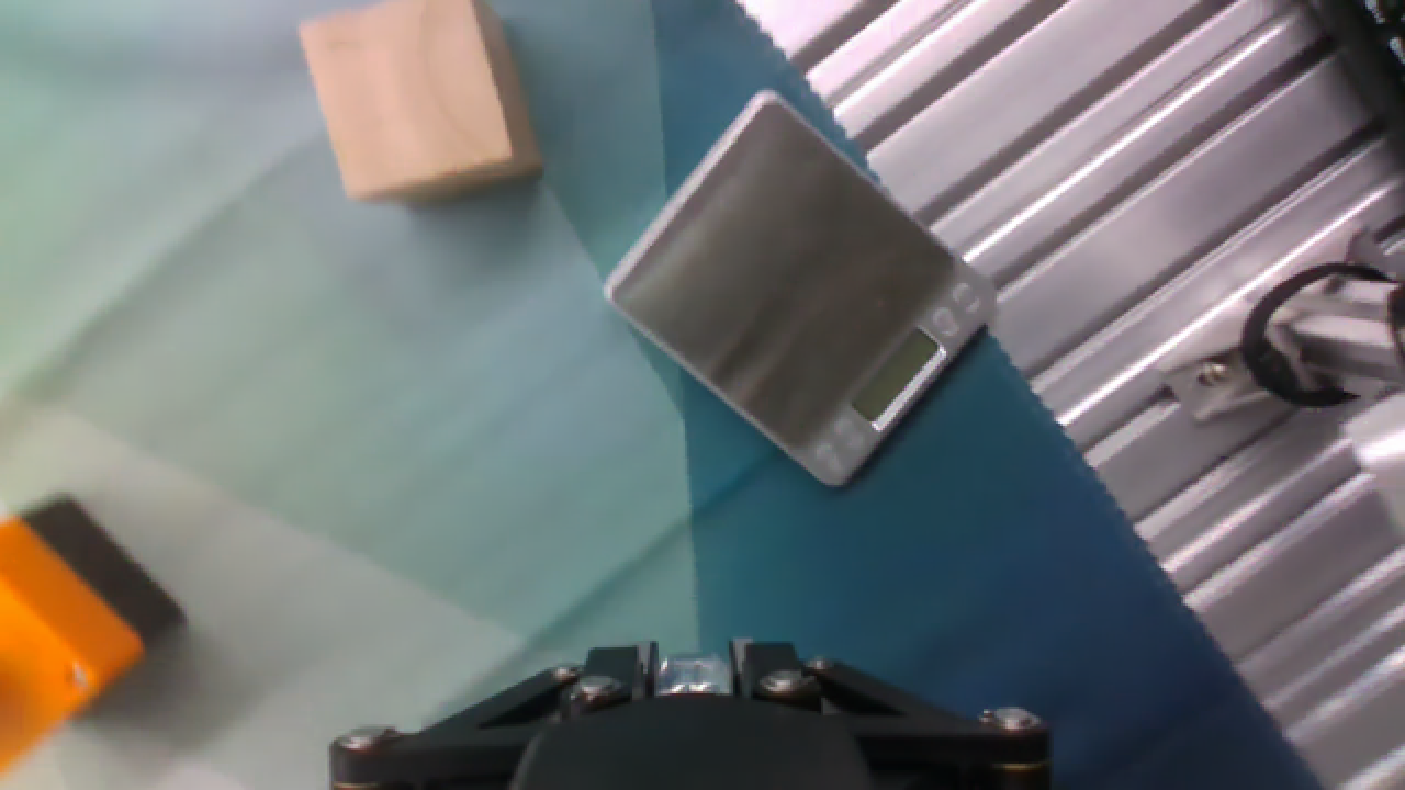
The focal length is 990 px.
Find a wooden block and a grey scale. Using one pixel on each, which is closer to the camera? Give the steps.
Wooden block: at (418, 93), depth ≈ 33.8 cm
Grey scale: at (802, 286), depth ≈ 39.1 cm
Comparison: 33.8 < 39.1
Closer to the camera: wooden block
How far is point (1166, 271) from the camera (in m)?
0.41
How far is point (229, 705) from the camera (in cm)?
42.8
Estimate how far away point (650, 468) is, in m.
0.41
